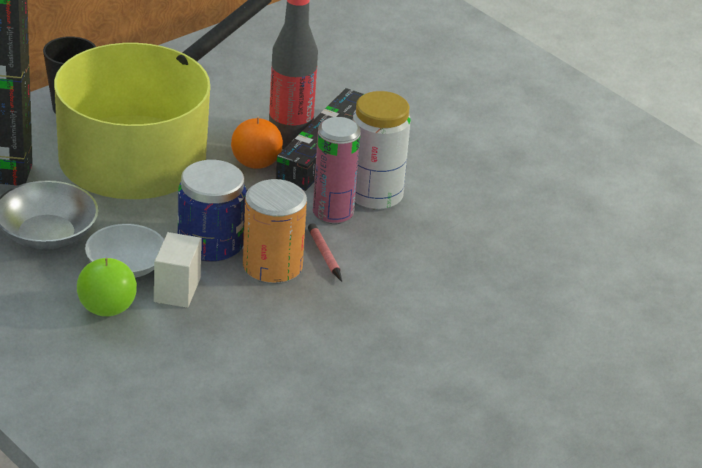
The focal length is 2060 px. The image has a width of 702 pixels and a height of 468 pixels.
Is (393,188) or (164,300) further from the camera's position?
(393,188)

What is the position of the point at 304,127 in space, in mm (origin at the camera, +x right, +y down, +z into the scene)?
(-62, -142, 2746)

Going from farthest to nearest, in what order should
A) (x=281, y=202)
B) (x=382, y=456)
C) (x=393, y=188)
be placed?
(x=393, y=188) > (x=281, y=202) > (x=382, y=456)

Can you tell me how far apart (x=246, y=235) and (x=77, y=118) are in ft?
0.92

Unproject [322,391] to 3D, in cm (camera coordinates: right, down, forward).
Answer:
(-3.3, 18.1, 236.7)

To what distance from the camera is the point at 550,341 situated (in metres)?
2.47

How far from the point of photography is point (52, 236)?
2565 mm

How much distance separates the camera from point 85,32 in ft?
10.53

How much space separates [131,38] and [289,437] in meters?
1.16

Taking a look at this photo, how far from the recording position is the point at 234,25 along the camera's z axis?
2.77 metres

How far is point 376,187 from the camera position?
8.645 ft

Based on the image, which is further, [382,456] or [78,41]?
[78,41]

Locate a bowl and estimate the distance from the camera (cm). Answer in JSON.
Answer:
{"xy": [126, 246], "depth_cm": 255.6}

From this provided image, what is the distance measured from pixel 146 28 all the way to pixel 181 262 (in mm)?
933

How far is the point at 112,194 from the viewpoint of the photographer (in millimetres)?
2643

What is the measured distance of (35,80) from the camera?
125.60 inches

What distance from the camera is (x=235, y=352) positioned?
241.4 cm

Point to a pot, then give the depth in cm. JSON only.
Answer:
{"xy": [137, 99], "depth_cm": 278.3}

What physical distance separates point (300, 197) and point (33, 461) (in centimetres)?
47.4
